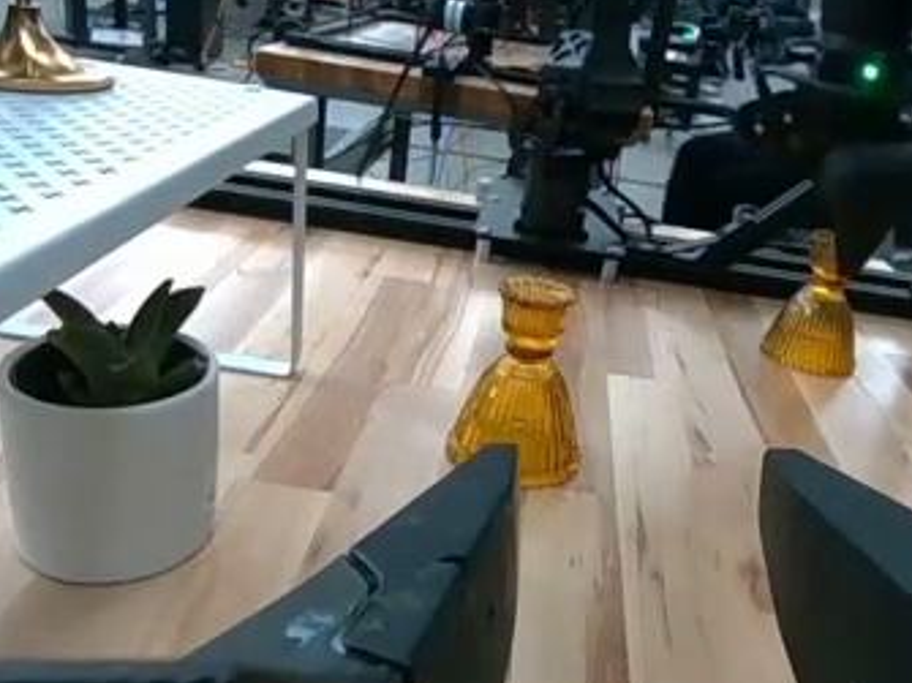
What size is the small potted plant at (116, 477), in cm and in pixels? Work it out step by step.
Actual span ~ 9.8 cm
Edge pixels: (101, 323), (126, 580)
Apparent span = sqrt((126 - 101)**2 + (580 - 323)**2) = 258 px
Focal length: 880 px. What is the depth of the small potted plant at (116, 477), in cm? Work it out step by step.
Distance = focal length * actual span / apparent span = 880 * 9.8 / 258 = 33.4 cm
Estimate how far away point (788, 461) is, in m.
0.10
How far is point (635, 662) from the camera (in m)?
0.34
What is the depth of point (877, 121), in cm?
53.7
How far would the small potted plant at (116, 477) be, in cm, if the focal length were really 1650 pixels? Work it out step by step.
Distance = focal length * actual span / apparent span = 1650 * 9.8 / 258 = 62.7 cm
